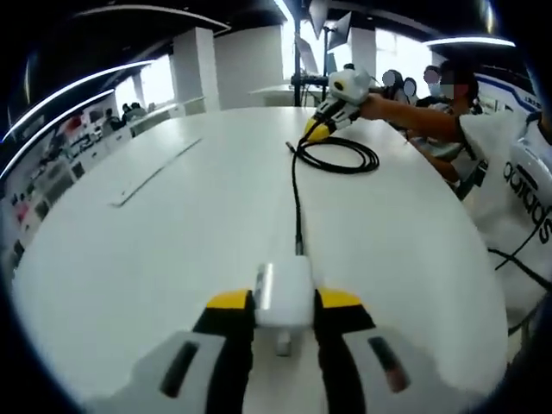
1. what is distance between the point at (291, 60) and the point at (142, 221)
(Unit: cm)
506.8 cm
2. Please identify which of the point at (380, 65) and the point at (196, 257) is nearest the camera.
the point at (196, 257)
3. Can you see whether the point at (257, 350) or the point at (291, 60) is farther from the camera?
the point at (291, 60)
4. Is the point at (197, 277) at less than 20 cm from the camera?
yes
